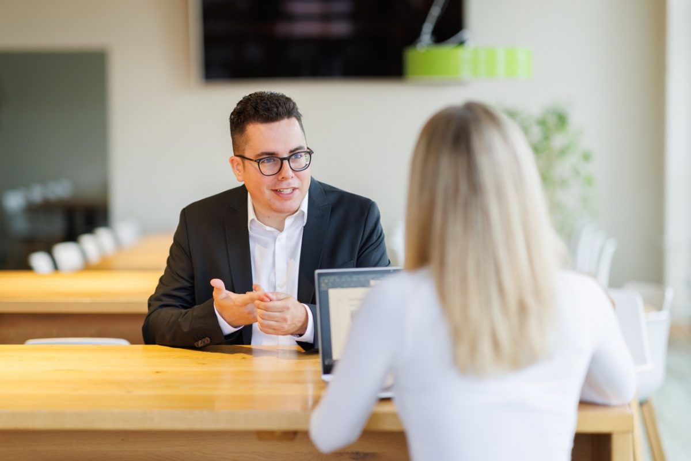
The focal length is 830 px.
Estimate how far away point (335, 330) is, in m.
2.016
